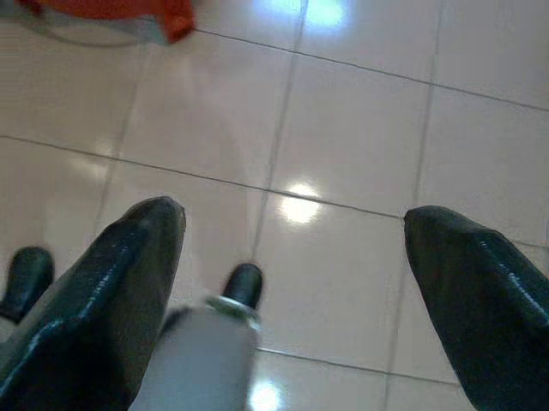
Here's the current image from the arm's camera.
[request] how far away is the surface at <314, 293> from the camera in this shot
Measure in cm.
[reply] From the viewpoint of this photo, the surface at <314, 293> is 65.1 cm away.
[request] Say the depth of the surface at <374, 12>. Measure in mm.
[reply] From the viewpoint of this photo, the surface at <374, 12> is 751 mm away.
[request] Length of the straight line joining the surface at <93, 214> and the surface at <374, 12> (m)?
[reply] As the crow flies, the surface at <93, 214> to the surface at <374, 12> is 0.708 m.
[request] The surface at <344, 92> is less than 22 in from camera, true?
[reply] Nope
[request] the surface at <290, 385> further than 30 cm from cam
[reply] Yep
